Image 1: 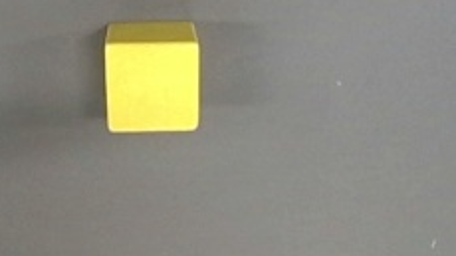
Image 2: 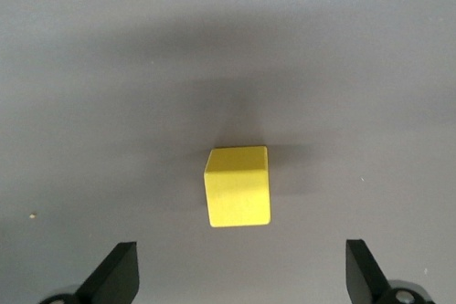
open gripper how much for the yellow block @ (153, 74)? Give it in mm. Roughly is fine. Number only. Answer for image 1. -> 52
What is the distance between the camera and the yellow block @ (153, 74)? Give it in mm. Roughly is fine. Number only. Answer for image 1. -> 408
